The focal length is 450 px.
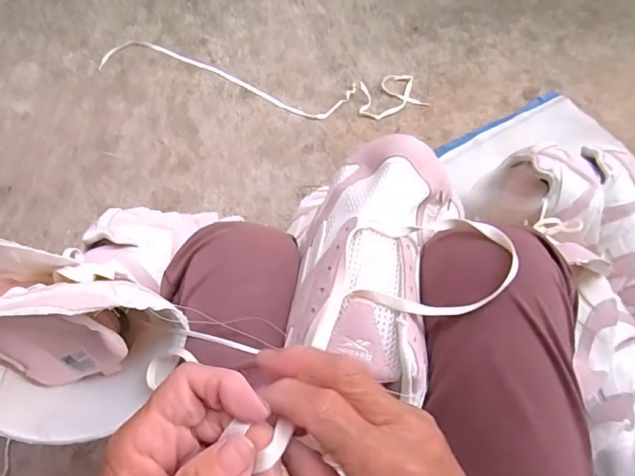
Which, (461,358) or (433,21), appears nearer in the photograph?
(461,358)

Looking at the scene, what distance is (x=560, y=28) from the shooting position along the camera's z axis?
1.035 metres

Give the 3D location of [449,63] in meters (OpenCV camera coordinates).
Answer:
(0.273, -0.370, 0.994)

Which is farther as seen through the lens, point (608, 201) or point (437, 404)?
point (608, 201)

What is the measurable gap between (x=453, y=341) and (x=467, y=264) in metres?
0.056

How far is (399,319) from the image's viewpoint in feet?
1.053

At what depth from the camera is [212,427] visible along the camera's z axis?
0.687ft

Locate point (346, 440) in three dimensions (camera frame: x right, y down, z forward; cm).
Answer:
(1.1, 8.5, 19.4)

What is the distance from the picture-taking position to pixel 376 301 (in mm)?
325

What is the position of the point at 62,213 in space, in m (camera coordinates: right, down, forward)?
(-0.496, -0.048, 0.823)

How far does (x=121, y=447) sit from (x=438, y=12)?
1.095m

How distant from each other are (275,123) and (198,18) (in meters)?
0.349

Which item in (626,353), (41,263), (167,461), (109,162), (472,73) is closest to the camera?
(167,461)

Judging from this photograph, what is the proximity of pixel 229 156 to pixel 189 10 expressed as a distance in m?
0.414

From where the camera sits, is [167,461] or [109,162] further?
[109,162]

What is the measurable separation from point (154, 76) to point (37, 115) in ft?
0.875

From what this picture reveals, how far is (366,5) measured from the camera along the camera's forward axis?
1.048 metres

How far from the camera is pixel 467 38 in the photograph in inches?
40.09

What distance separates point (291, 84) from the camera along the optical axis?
37.56 inches

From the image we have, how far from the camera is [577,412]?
33.1 cm

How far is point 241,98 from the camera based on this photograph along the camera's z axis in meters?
0.938

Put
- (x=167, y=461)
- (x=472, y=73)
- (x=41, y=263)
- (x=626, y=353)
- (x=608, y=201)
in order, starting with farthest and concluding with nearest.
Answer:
(x=472, y=73) → (x=608, y=201) → (x=626, y=353) → (x=41, y=263) → (x=167, y=461)

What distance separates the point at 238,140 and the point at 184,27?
337mm
